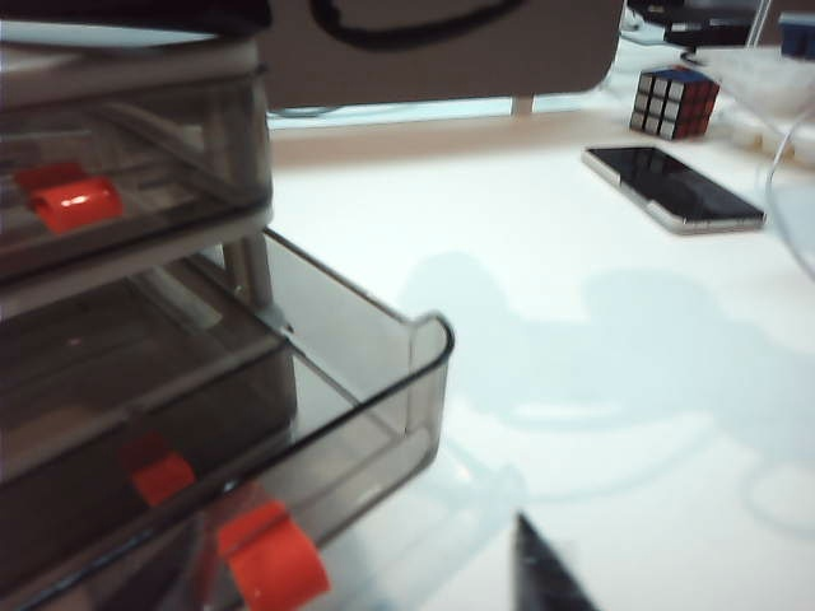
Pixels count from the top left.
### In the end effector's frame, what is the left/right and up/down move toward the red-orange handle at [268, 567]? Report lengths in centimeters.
Left: 2.1 centimeters and down: 2.3 centimeters.

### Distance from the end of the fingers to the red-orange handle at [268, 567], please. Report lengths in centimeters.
3.3 centimeters.

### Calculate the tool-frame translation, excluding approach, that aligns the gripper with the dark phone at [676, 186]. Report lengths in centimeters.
Right: 21.0 centimeters and down: 6.0 centimeters.

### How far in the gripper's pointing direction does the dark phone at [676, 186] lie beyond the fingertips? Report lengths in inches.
15.2 inches.

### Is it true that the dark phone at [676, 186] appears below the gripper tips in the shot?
No.

